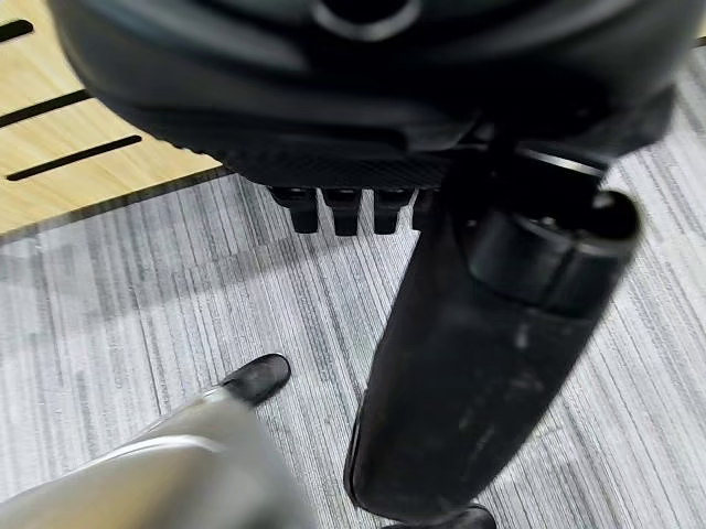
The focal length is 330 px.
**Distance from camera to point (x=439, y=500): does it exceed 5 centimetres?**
Yep.

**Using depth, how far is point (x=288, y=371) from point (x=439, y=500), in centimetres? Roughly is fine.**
54 centimetres.

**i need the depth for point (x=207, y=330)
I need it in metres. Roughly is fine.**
0.60 metres.

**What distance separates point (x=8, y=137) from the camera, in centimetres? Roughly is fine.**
40 centimetres.

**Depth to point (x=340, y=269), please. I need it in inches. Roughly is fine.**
24 inches.

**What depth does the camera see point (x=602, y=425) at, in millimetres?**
567 millimetres.

